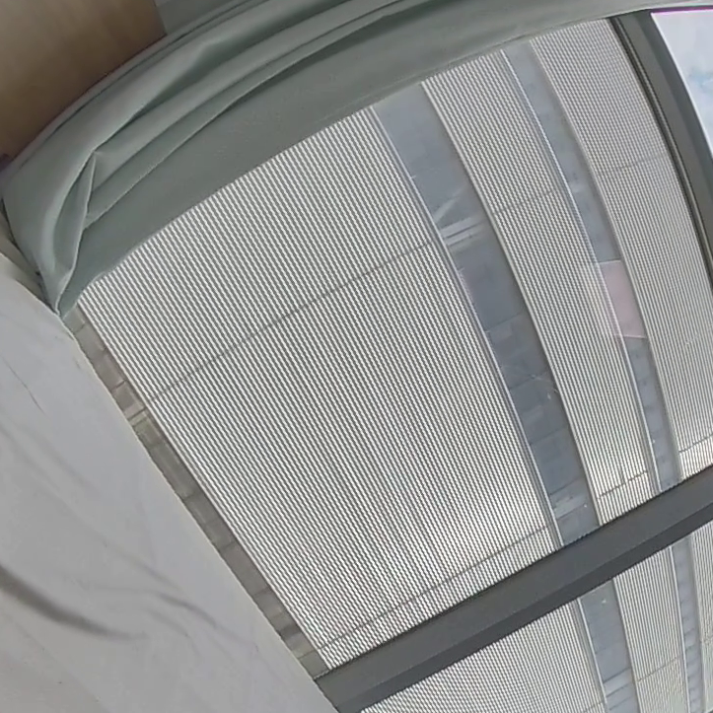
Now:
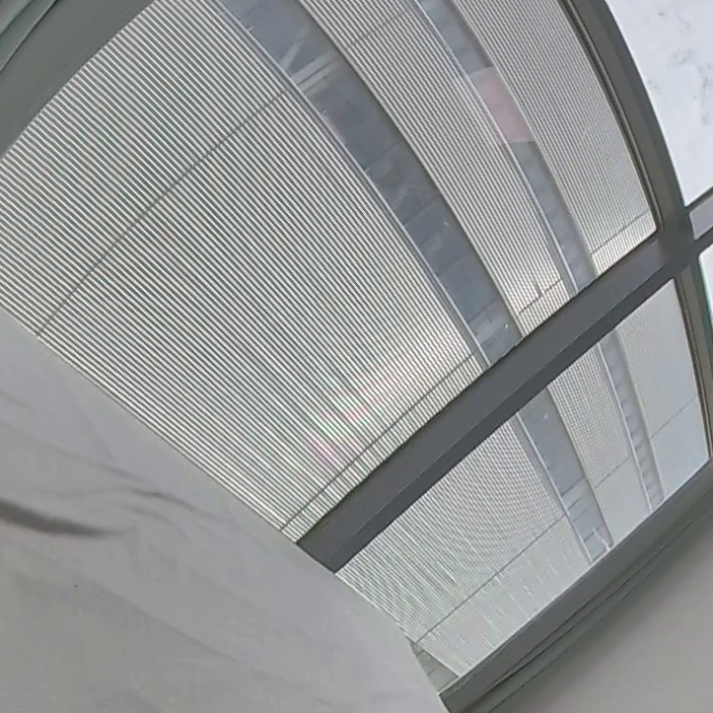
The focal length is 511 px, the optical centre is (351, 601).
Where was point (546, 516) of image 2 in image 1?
[584, 699]
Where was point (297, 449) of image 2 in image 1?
[359, 576]
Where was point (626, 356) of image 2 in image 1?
[694, 557]
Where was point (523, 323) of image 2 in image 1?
[601, 508]
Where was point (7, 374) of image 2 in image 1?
[84, 443]
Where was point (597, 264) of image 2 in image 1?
[682, 466]
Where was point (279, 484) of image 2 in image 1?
[333, 605]
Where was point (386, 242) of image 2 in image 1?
[483, 405]
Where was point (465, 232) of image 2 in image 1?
[563, 411]
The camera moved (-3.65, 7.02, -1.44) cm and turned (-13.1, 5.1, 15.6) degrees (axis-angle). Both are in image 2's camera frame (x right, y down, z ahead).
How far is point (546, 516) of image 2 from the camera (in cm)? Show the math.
Match in image 1: (584, 699)
Lens distortion: too large to triangulate
Estimated depth ≈ 178.8 cm
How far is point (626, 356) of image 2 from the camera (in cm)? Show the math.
Match in image 1: (694, 557)
Lens distortion: too large to triangulate
Estimated depth ≈ 149.7 cm
